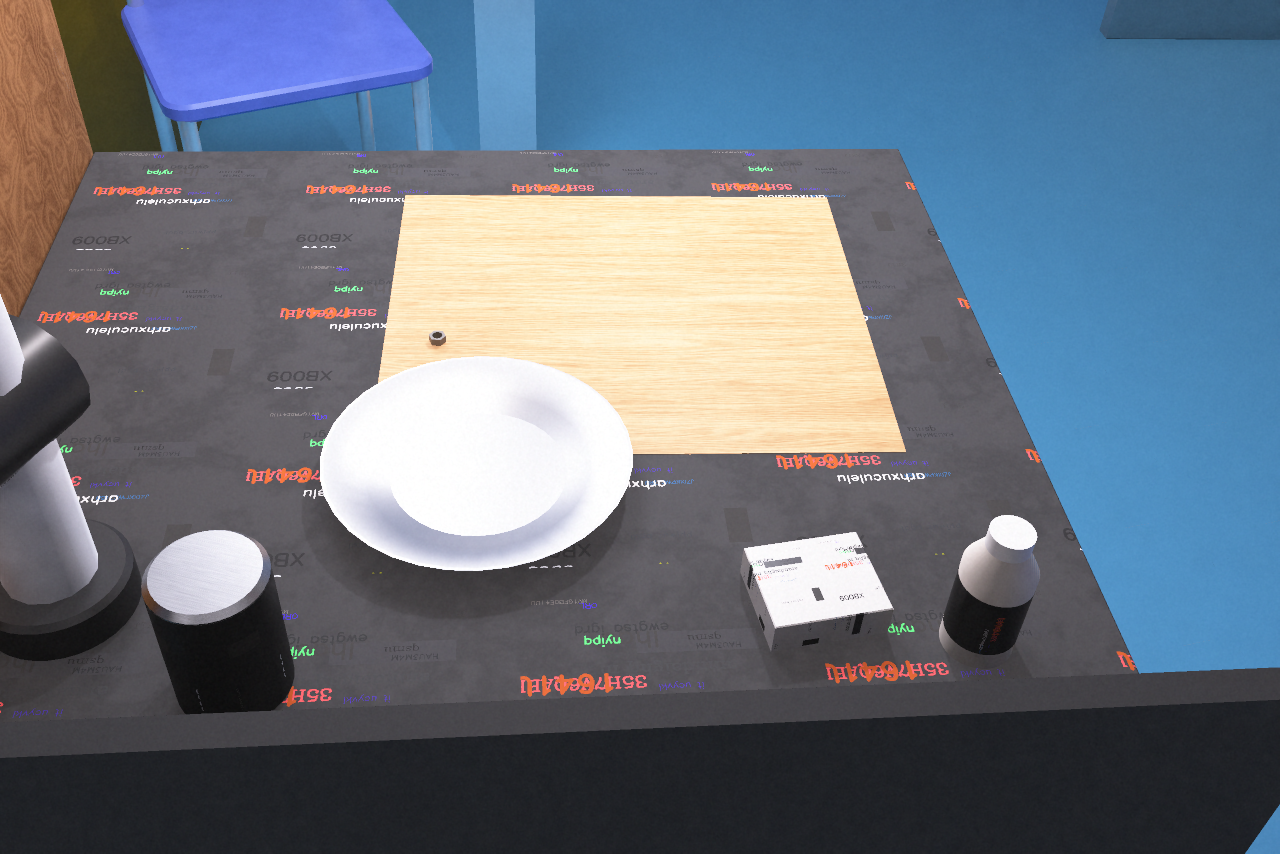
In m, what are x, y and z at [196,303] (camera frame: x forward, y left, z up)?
(1.118, 0.392, 0.109)

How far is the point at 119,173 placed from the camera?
1270 millimetres

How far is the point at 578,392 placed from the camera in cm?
102.0

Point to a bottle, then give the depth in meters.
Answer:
[991,594], 0.808 meters

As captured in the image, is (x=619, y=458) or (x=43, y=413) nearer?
(x=43, y=413)

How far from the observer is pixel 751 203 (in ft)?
4.20

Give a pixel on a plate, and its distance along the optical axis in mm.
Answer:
(476, 463), 976 mm

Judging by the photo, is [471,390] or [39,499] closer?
[39,499]

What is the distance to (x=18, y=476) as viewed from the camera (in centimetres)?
74.9

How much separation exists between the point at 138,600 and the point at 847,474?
52.7cm

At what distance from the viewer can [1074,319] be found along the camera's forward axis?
2.41m

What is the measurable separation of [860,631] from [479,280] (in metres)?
0.50

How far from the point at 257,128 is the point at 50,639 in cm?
220.0

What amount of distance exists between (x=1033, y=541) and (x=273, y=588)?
0.47m

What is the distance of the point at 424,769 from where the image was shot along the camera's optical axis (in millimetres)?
626

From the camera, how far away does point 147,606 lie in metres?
0.73

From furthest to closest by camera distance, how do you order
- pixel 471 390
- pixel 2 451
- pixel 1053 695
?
pixel 471 390, pixel 2 451, pixel 1053 695

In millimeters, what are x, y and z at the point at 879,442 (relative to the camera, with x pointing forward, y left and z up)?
(1020, -193, -13)

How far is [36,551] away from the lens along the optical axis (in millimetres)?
788
